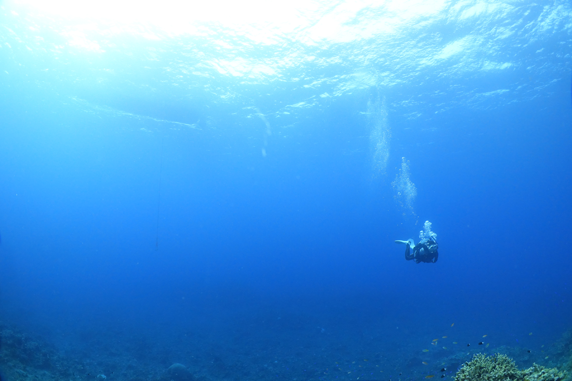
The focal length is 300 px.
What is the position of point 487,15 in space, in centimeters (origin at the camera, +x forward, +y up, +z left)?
(1473, 873, -1004)

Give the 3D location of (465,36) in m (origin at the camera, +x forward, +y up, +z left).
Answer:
(16.30, 8.48, -9.92)

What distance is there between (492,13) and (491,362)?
16378 mm

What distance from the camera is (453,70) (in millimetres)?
20234

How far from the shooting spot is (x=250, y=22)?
14.9m

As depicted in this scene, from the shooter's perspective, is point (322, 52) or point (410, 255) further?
point (322, 52)

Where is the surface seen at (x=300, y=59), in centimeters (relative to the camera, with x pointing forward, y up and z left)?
(1795, 798, -85)

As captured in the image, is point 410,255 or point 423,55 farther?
point 423,55

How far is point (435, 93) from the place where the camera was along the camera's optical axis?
23781mm

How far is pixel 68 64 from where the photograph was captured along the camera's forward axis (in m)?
19.6

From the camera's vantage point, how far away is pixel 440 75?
20.8 meters

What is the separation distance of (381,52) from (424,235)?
38.4ft

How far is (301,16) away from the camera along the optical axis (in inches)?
563

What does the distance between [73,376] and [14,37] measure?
61.5ft

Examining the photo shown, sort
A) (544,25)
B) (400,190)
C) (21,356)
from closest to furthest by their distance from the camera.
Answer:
(21,356) → (544,25) → (400,190)

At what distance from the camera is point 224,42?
640 inches

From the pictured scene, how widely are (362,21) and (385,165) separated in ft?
128

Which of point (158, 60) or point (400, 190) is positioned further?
point (400, 190)

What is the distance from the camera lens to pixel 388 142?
37.9 m

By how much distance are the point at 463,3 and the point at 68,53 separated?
72.9 feet

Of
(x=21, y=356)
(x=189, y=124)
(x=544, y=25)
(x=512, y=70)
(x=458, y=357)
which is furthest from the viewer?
(x=189, y=124)

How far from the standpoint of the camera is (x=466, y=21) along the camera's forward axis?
1505 centimetres

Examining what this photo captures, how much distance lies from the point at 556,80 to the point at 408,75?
1250cm
